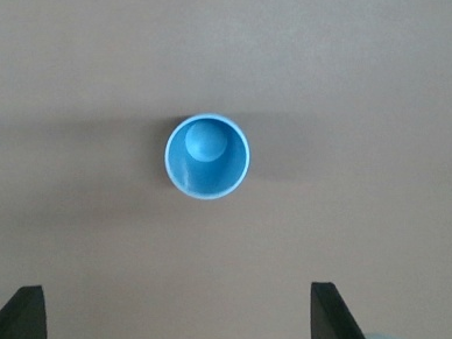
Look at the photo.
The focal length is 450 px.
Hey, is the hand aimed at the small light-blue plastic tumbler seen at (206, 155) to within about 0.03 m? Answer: yes
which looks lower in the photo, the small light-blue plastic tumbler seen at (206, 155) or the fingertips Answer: the fingertips
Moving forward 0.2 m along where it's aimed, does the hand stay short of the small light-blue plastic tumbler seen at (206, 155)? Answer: yes
